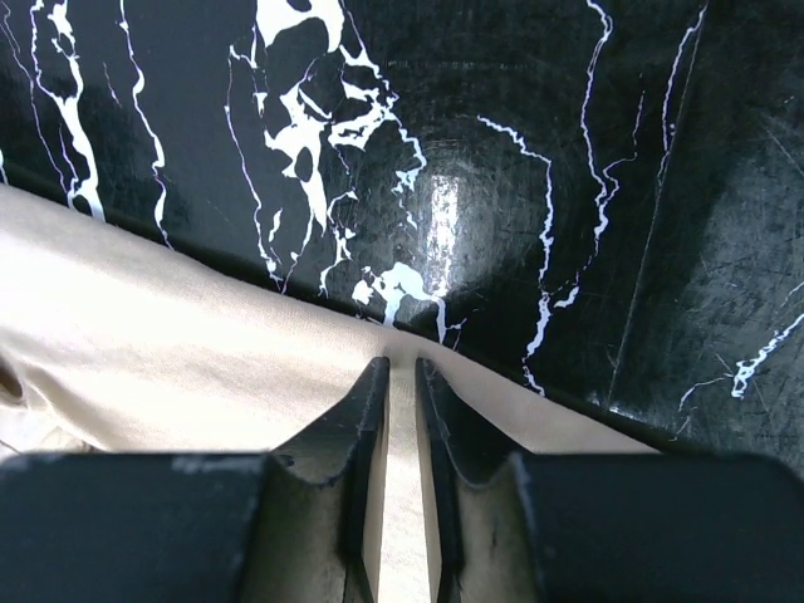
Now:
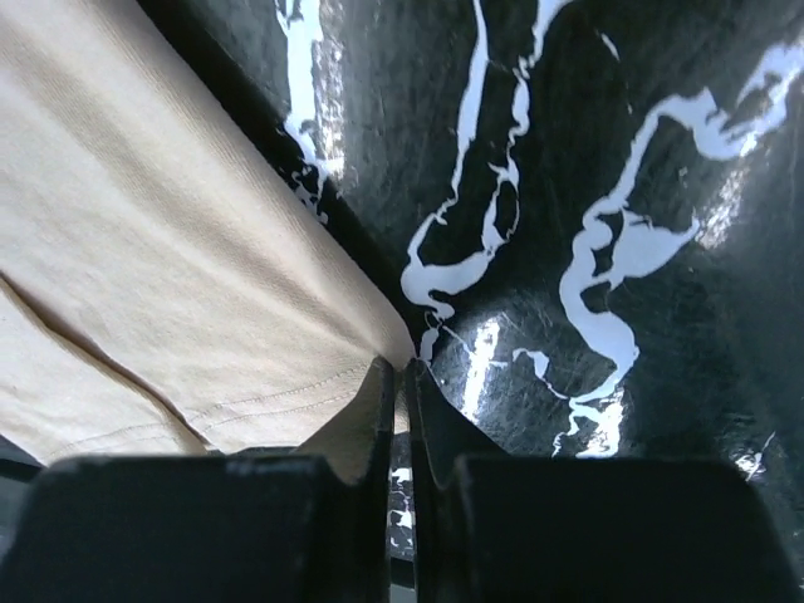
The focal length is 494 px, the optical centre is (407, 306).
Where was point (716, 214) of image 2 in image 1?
out of view
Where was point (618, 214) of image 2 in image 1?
out of view
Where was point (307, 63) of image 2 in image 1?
out of view
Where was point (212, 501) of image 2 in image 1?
on the gripper
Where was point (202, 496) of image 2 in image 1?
on the gripper
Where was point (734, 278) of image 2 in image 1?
out of view
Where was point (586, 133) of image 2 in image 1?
out of view
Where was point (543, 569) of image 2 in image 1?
on the gripper
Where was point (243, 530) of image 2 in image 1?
on the gripper
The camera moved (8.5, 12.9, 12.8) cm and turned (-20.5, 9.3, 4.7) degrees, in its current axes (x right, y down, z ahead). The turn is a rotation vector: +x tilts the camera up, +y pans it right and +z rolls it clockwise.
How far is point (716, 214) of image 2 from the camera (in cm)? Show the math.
In image 1: out of view, so can't triangulate
Depth ≈ 9.9 cm
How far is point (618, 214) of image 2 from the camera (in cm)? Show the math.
In image 1: out of view, so can't triangulate
Depth ≈ 10.4 cm
